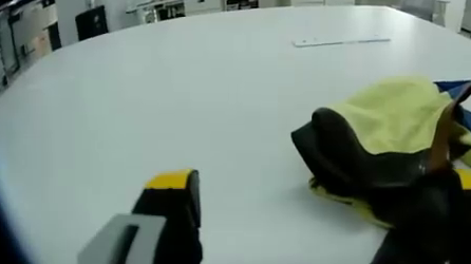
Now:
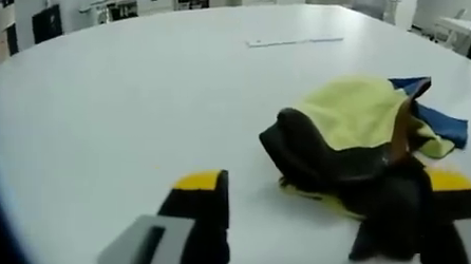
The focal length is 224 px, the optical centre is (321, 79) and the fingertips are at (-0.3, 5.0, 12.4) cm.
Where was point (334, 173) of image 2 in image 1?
[367, 178]
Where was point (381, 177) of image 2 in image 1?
[417, 187]
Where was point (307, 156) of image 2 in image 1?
[340, 159]
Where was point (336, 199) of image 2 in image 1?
[366, 205]
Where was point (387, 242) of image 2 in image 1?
[412, 254]
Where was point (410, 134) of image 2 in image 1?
[451, 141]
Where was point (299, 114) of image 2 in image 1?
[334, 114]
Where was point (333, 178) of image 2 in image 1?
[366, 184]
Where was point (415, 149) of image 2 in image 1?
[456, 157]
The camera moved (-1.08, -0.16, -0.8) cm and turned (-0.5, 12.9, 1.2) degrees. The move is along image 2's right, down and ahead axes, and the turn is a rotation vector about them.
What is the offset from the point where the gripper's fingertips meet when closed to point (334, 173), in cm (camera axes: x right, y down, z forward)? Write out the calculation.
In image 1: (367, 178)
Lens distortion: too large to triangulate
Depth by eye ≈ 18.3 cm
Right of the camera ≈ 1.1 cm
Down from the camera ≈ 8.2 cm
Offset = (right, down, depth) - fingertips = (1.1, 8.2, 18.3) - (-0.3, 5.0, 12.4) = (1.4, 3.2, 5.9) cm
Between the fingers? no
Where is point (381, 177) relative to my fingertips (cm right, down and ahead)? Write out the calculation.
In image 1: (417, 187)
Lens distortion: too large to triangulate
Depth by eye ≈ 19.0 cm
Right of the camera ≈ 5.7 cm
Down from the camera ≈ 9.3 cm
Offset = (right, down, depth) - fingertips = (5.7, 9.3, 19.0) - (-0.3, 5.0, 12.4) = (6.0, 4.3, 6.6) cm
Between the fingers? no
